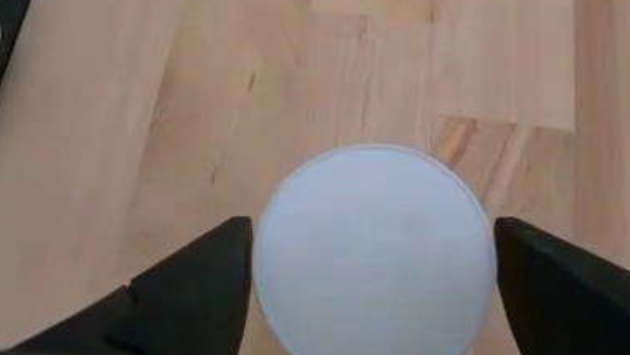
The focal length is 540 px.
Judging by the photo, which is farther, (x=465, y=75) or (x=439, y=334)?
(x=465, y=75)

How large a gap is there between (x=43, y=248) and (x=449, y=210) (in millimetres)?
129

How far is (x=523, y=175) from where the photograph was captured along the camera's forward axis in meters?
0.166

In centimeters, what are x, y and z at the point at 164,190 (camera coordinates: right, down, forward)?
(-4.7, 0.4, 17.0)

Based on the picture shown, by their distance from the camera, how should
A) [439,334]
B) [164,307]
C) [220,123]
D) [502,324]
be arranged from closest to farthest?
[164,307]
[439,334]
[502,324]
[220,123]

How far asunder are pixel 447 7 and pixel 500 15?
0.019 metres

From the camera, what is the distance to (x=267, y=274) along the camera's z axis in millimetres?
98

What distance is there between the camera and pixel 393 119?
6.80 inches

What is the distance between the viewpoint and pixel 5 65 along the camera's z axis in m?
0.185

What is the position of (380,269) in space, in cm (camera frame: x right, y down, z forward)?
(1.2, 1.6, 9.6)

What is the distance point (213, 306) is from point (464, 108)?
120 mm

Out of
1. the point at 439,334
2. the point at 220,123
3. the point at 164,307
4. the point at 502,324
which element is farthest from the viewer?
the point at 220,123

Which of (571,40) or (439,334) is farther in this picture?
(571,40)

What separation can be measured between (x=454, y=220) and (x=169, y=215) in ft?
0.326

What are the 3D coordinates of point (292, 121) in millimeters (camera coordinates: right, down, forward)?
(-7, -19, 174)

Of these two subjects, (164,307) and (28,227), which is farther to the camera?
(28,227)

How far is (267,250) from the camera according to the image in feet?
0.326

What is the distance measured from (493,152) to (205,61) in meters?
0.101

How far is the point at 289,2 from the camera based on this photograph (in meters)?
0.187

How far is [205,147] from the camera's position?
173 mm

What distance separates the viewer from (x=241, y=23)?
0.185 meters

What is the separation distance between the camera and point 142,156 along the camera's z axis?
0.569ft

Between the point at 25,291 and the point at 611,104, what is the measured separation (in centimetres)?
19.3
